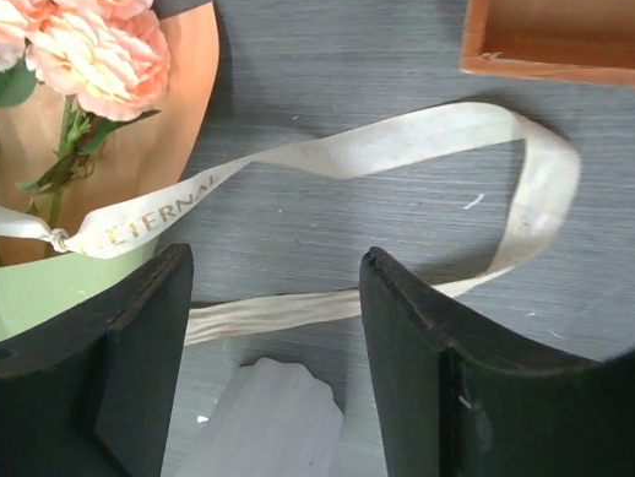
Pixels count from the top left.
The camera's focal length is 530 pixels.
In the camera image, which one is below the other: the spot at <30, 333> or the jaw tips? The spot at <30, 333>
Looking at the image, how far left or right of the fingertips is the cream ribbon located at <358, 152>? Right: 43 millimeters
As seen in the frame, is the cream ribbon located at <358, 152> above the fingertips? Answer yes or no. Yes
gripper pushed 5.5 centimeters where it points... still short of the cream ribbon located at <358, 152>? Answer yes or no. Yes
